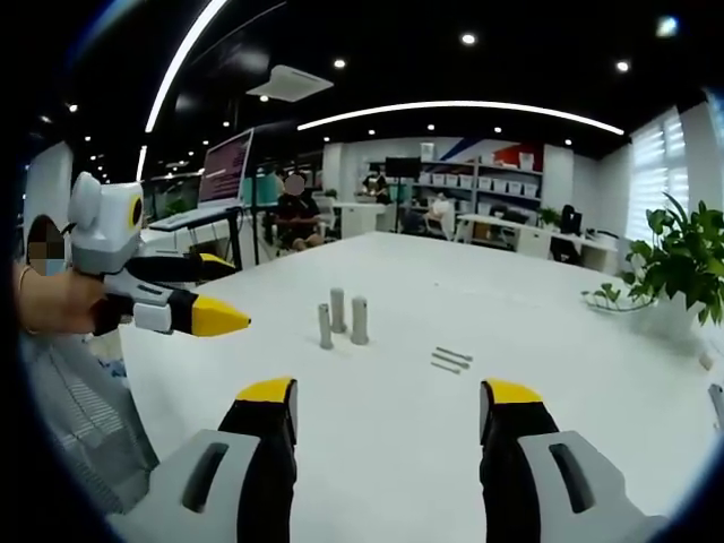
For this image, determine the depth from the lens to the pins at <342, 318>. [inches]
The pins at <342, 318> appears at a camera distance of 14 inches.
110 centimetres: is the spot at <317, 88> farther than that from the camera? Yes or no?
yes
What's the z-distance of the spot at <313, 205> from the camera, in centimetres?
In camera coordinates, the spot at <313, 205> has a depth of 278 centimetres.
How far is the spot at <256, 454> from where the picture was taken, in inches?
The camera sees the spot at <256, 454> at a depth of 3 inches.
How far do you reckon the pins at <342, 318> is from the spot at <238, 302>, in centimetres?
Going straight from the pins at <342, 318> to the spot at <238, 302> covers 23 centimetres.
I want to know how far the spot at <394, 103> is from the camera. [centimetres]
The distance from the camera to the spot at <394, 103> is 379 centimetres.
